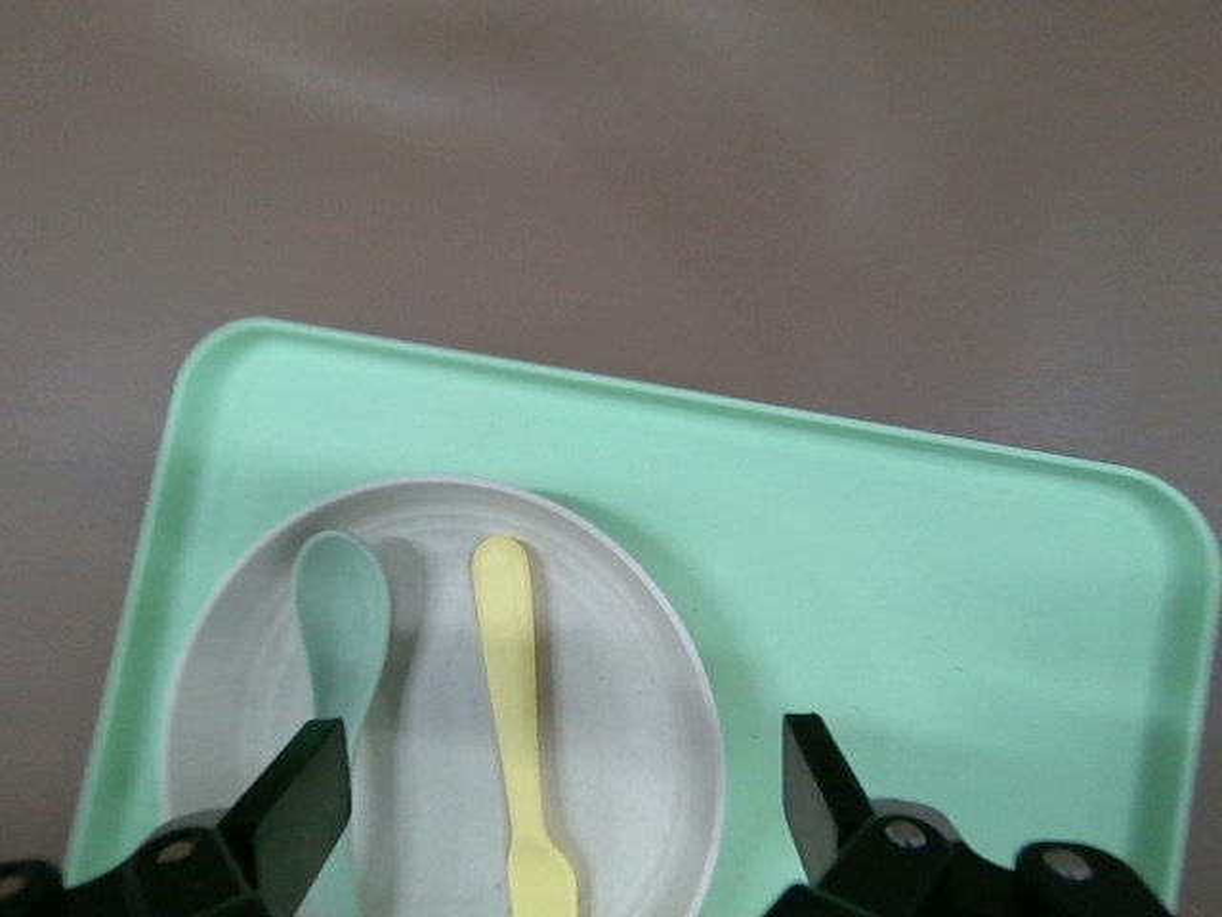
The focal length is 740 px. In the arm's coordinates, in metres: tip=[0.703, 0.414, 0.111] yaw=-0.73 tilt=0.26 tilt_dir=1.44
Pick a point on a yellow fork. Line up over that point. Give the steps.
Yellow fork: at (508, 709)
Going straight down, the gripper lands at: (626, 656)
Offset right in the image: about -0.041 m
Offset up in the image: about -0.017 m
Image right, in the arm's axes = (cos(yaw), sin(yaw)) = (cos(-0.73), sin(-0.73)) = (0.745, -0.667)
Image up, in the arm's axes = (-sin(yaw), cos(yaw)) = (0.667, 0.745)
Move = offset right * image right + offset up * image up = -0.041 * (0.745, -0.667) + (-0.017) * (0.667, 0.745) = (-0.042, 0.015) m
Target = tip + move = (0.703, 0.414) + (-0.042, 0.015) = (0.661, 0.429) m
Distance to move = sqrt((-0.042)^2 + 0.015^2) = 0.045 m
Lined up before the move (within 0.02 m)? 0.045 >= 0.02, so no
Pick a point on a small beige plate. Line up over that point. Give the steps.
Small beige plate: at (640, 755)
Going straight down, the gripper lands at: (626, 656)
Offset right in the image: about 0.004 m
Offset up in the image: about -0.035 m
Image right, in the arm's axes = (cos(yaw), sin(yaw)) = (cos(-0.73), sin(-0.73)) = (0.745, -0.667)
Image up, in the arm's axes = (-sin(yaw), cos(yaw)) = (0.667, 0.745)
Move = offset right * image right + offset up * image up = 0.004 * (0.745, -0.667) + (-0.035) * (0.667, 0.745) = (-0.020, -0.029) m
Target = tip + move = (0.703, 0.414) + (-0.020, -0.029) = (0.683, 0.385) m
Distance to move = sqrt((-0.020)^2 + (-0.029)^2) = 0.035 m
Lined up before the move (within 0.02 m)? 0.035 >= 0.02, so no
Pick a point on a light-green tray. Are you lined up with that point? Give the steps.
Light-green tray: at (917, 574)
Going straight down, the gripper lands at: (626, 656)
Offset right in the image: about 0.103 m
Offset up in the image: about 0.029 m
Image right, in the arm's axes = (cos(yaw), sin(yaw)) = (cos(-0.73), sin(-0.73)) = (0.745, -0.667)
Image up, in the arm's axes = (-sin(yaw), cos(yaw)) = (0.667, 0.745)
Move = offset right * image right + offset up * image up = 0.103 * (0.745, -0.667) + 0.029 * (0.667, 0.745) = (0.096, -0.047) m
Target = tip + move = (0.703, 0.414) + (0.096, -0.047) = (0.799, 0.367) m
Distance to move = sqrt(0.096^2 + (-0.047)^2) = 0.107 m
Lined up (within 0.02 m)? 0.107 >= 0.02, so no
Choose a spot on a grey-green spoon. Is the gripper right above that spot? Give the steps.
Grey-green spoon: at (344, 621)
Going straight down, the gripper lands at: (626, 656)
Offset right in the image: about -0.098 m
Offset up in the image: about 0.015 m
Image right, in the arm's axes = (cos(yaw), sin(yaw)) = (cos(-0.73), sin(-0.73)) = (0.745, -0.667)
Image up, in the arm's axes = (-sin(yaw), cos(yaw)) = (0.667, 0.745)
Move = offset right * image right + offset up * image up = -0.098 * (0.745, -0.667) + 0.015 * (0.667, 0.745) = (-0.063, 0.077) m
Target = tip + move = (0.703, 0.414) + (-0.063, 0.077) = (0.640, 0.491) m
Distance to move = sqrt((-0.063)^2 + 0.077^2) = 0.099 m
Lined up (within 0.02 m)? 0.099 >= 0.02, so no
